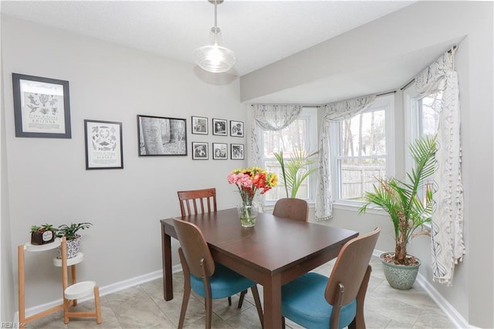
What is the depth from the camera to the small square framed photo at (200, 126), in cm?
327.0
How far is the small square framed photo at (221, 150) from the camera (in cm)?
348.4
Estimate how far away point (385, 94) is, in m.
3.230
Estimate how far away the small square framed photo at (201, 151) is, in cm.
326.8
